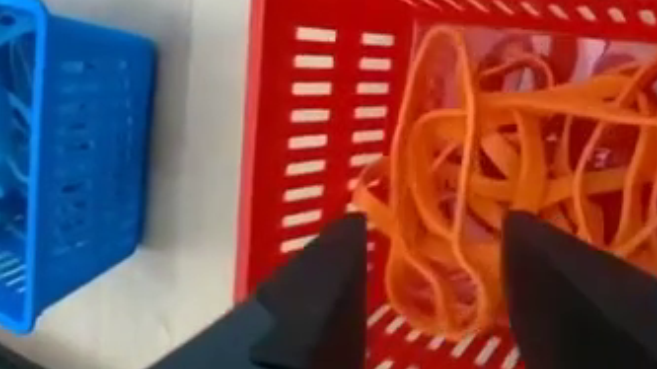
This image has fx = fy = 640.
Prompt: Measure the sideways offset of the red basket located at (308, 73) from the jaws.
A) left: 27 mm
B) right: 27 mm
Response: A

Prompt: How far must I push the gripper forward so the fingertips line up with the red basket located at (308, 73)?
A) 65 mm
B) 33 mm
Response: A

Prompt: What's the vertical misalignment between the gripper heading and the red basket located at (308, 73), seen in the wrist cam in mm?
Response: Up: 14 mm

